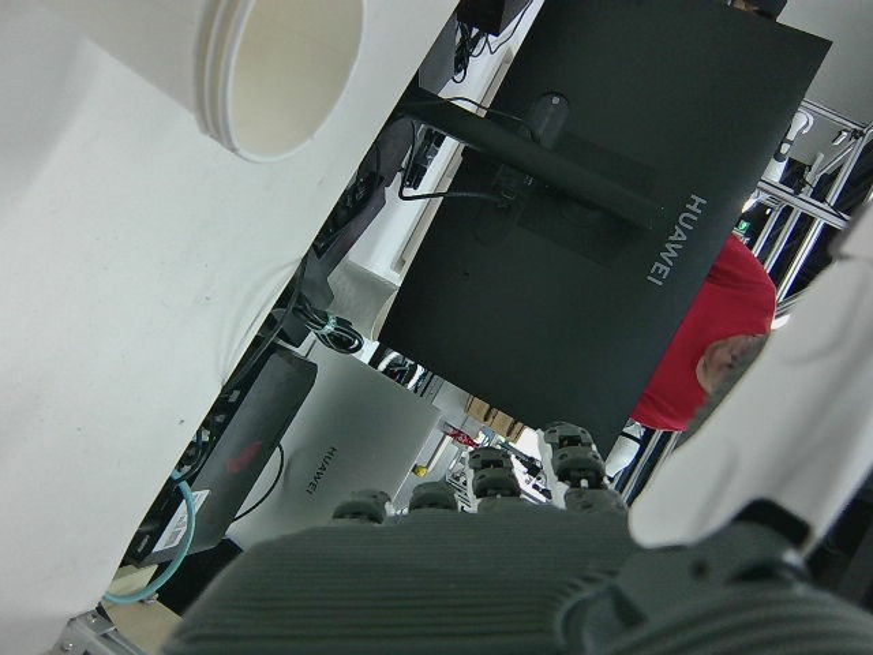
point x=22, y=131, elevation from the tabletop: 0.000 meters
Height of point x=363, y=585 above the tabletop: 0.235 meters
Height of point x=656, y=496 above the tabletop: 0.263 meters
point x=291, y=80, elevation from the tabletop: 0.100 meters
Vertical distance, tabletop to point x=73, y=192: 0.000 meters
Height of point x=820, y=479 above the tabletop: 0.275 meters
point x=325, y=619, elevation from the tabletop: 0.234 meters
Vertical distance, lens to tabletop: 0.244 meters
